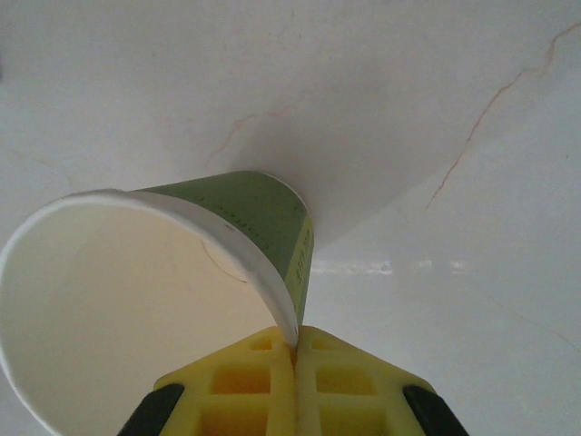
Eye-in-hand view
Along the camera's viewing axis, the lidless cup at pixel (245, 209) is 4.1 in out.
Going straight from the lidless cup at pixel (245, 209) to point (469, 410) covers 8.0 in.
The distance between the lens and point (445, 236) is 7.1 in.
In this photo, of point (469, 410) and point (60, 392), the more distant one is point (469, 410).
A straight line from point (539, 272) to point (334, 14) would be 6.3 in long.
The z-distance from the camera to point (194, 358) is 5.4 in.
The range from the camera to point (201, 94) is 6.9 in.
